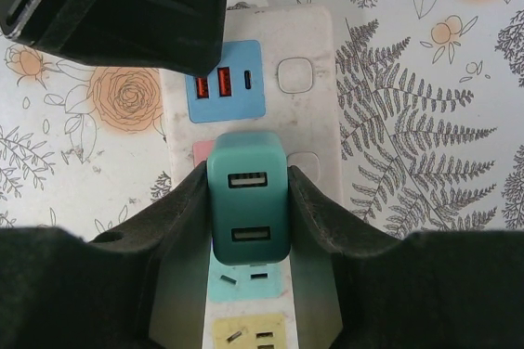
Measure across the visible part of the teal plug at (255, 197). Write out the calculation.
Real size ≈ 2.4 cm
Endpoints: (211, 200), (286, 196)
Size in the image = √((286 − 211)² + (200 − 196)²) = 75 px
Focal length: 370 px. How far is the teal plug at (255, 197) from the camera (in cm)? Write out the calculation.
Depth = focal length × real size ÷ size in the image = 370 × 2.4 ÷ 75 = 11.8 cm
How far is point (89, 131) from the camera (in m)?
0.191
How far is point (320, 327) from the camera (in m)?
0.077
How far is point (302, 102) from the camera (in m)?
0.161
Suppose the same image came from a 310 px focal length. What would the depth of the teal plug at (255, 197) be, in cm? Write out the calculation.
Depth = focal length × real size ÷ size in the image = 310 × 2.4 ÷ 75 = 9.9 cm
